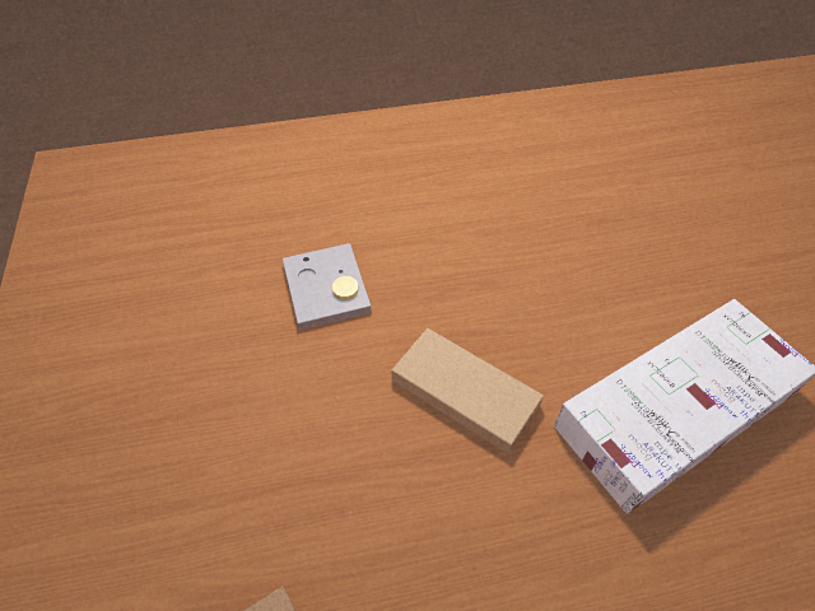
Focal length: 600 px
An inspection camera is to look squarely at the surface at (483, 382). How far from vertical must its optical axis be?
~0 deg.
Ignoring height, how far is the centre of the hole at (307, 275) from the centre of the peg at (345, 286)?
~4.3 centimetres.
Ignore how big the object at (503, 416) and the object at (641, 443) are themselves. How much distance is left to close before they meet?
~1.8 centimetres.
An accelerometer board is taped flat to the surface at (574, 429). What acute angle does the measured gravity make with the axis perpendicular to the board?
~89 deg.
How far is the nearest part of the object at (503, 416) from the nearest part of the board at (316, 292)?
~5.9 centimetres.
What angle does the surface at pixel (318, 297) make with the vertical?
~90 deg.
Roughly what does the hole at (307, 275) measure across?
~1.7 centimetres.
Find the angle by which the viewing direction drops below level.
~53 deg.
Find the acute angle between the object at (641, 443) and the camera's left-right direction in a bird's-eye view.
~32 deg.
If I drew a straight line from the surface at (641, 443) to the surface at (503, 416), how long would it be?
~10.3 centimetres.
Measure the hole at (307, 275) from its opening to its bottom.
~0.3 centimetres.
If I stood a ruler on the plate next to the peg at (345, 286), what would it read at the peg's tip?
~0.6 centimetres.
